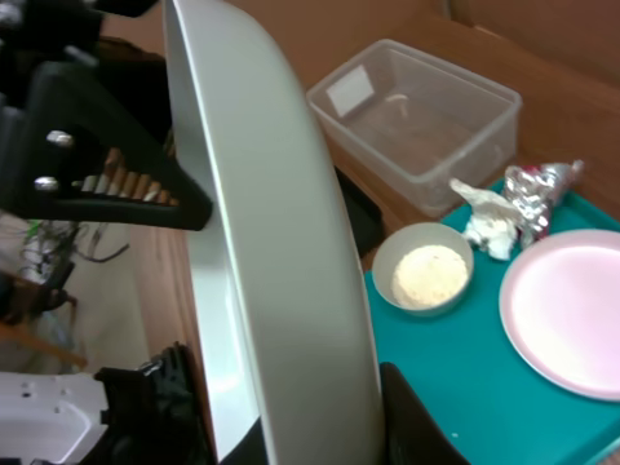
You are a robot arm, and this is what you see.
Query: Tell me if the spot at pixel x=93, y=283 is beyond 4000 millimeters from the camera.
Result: No.
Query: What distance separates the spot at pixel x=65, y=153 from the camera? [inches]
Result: About 6.9 inches.
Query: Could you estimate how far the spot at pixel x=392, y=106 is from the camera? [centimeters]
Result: About 75.7 centimeters.
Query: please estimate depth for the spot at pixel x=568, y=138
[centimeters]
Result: About 55.9 centimeters.
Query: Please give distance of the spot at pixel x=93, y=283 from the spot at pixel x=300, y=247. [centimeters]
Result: About 259.6 centimeters.
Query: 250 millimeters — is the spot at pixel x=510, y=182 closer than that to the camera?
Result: No.
